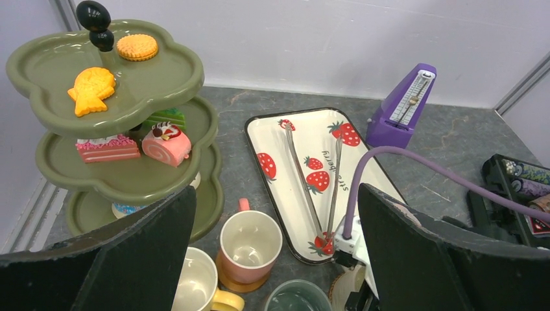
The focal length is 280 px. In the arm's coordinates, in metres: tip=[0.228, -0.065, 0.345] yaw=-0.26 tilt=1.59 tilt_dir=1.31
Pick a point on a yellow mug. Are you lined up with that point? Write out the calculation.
Yellow mug: pixel (199, 296)
Spot straight below the gripper: below the picture
Offset right in the picture: about -0.057 m
Offset up in the picture: about 0.015 m
Picture right, in the arm's axes = (cos(yaw), sin(yaw)) = (cos(-0.26), sin(-0.26)) = (0.966, -0.257)
Picture up, in the arm's axes = (-sin(yaw), cos(yaw)) = (0.257, 0.966)
Move = offset right * picture right + offset up * picture up = -0.057 * (0.966, -0.257) + 0.015 * (0.257, 0.966) = (-0.051, 0.029) m
New position = tip + move = (0.228, -0.065) + (-0.051, 0.029) = (0.177, -0.036) m
Length of the move = sqrt((-0.051)^2 + 0.029^2) = 0.059 m
Lined up (within 0.02 m)? 0.059 >= 0.02, so no
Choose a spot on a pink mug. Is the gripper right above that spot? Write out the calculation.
Pink mug: pixel (251, 236)
Spot straight below the gripper: below the picture
Offset right in the picture: about 0.006 m
Offset up in the picture: about 0.104 m
Picture right, in the arm's axes = (cos(yaw), sin(yaw)) = (cos(-0.26), sin(-0.26)) = (0.966, -0.257)
Picture up, in the arm's axes = (-sin(yaw), cos(yaw)) = (0.257, 0.966)
Move = offset right * picture right + offset up * picture up = 0.006 * (0.966, -0.257) + 0.104 * (0.257, 0.966) = (0.033, 0.099) m
New position = tip + move = (0.228, -0.065) + (0.033, 0.099) = (0.261, 0.034) m
Length of the move = sqrt(0.033^2 + 0.099^2) = 0.104 m
Lined up (within 0.02 m)? 0.104 >= 0.02, so no
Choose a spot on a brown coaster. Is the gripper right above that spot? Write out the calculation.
Brown coaster: pixel (247, 287)
Spot straight below the gripper: below the picture
Offset right in the picture: about 0.007 m
Offset up in the picture: about 0.039 m
Picture right, in the arm's axes = (cos(yaw), sin(yaw)) = (cos(-0.26), sin(-0.26)) = (0.966, -0.257)
Picture up, in the arm's axes = (-sin(yaw), cos(yaw)) = (0.257, 0.966)
Move = offset right * picture right + offset up * picture up = 0.007 * (0.966, -0.257) + 0.039 * (0.257, 0.966) = (0.017, 0.036) m
New position = tip + move = (0.228, -0.065) + (0.017, 0.036) = (0.245, -0.029) m
Length of the move = sqrt(0.017^2 + 0.036^2) = 0.040 m
Lined up (within 0.02 m)? 0.040 >= 0.02, so no
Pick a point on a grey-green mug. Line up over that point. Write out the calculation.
Grey-green mug: pixel (296, 296)
Spot straight below the gripper: below the picture
Offset right in the picture: about 0.078 m
Offset up in the picture: about 0.026 m
Picture right, in the arm's axes = (cos(yaw), sin(yaw)) = (cos(-0.26), sin(-0.26)) = (0.966, -0.257)
Picture up, in the arm's axes = (-sin(yaw), cos(yaw)) = (0.257, 0.966)
Move = offset right * picture right + offset up * picture up = 0.078 * (0.966, -0.257) + 0.026 * (0.257, 0.966) = (0.082, 0.005) m
New position = tip + move = (0.228, -0.065) + (0.082, 0.005) = (0.310, -0.060) m
Length of the move = sqrt(0.082^2 + 0.005^2) = 0.082 m
Lined up already (within 0.02 m)? 0.082 >= 0.02, so no
